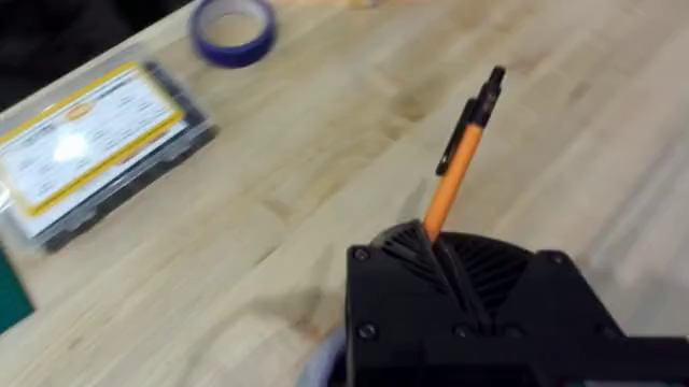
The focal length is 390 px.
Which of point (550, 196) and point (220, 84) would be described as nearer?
point (550, 196)

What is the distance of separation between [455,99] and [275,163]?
8.42 inches

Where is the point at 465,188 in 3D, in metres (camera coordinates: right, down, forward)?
(0.128, -0.009, 0.403)

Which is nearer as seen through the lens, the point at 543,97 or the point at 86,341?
the point at 86,341

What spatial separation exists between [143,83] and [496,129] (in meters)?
0.370

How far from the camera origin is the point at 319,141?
41.6 cm

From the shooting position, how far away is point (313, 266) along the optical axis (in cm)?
37.0

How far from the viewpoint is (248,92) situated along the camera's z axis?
432 mm

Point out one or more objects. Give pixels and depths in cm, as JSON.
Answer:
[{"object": "yellow label", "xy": [87, 140], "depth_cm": 36.5}, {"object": "blue tape roll", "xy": [234, 26], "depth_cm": 46.1}, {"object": "table", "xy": [322, 184], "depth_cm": 39.9}]

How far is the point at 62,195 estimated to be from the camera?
34.8 cm

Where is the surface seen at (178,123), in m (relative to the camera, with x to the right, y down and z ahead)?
(-0.158, -0.072, 0.380)

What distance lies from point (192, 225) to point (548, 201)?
1.173ft

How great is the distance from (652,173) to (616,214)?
0.069 metres

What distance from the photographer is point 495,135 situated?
0.426 m

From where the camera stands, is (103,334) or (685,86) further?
(685,86)

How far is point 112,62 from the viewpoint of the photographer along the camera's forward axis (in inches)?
15.50

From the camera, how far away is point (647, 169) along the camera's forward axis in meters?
0.418

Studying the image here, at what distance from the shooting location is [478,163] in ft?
1.357
